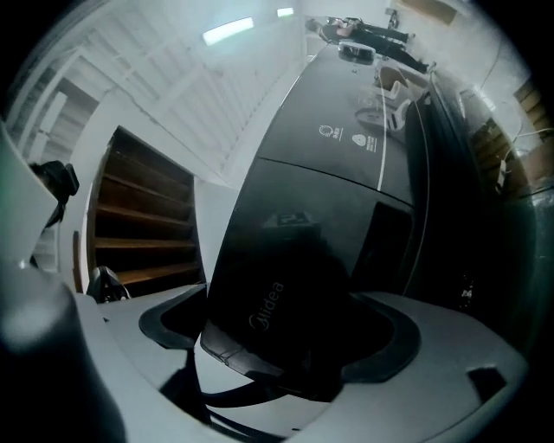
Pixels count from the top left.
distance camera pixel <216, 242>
1.611 m.
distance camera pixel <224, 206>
1.717 m.
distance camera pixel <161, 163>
1.230 m.
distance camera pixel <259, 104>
2.620 m.
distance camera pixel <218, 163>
2.323 m.
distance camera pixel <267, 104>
2.877 m.
